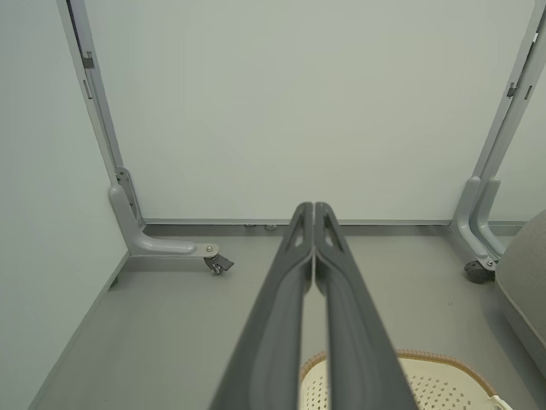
Report the depth value at the surface at 306,80.
Answer:
Somewhere near 0.613 meters.
the camera and the surface at 493,27 more than 0.86 meters apart? True or false?
Answer:
false
What's the front-to-back distance from the surface at 15,240 to the surface at 146,300, relative to the camera?
Answer:
Estimated 0.292 meters.
Can you tell if the surface at 353,160 is more than 0.42 meters away from the camera? True or false?
Answer:
true
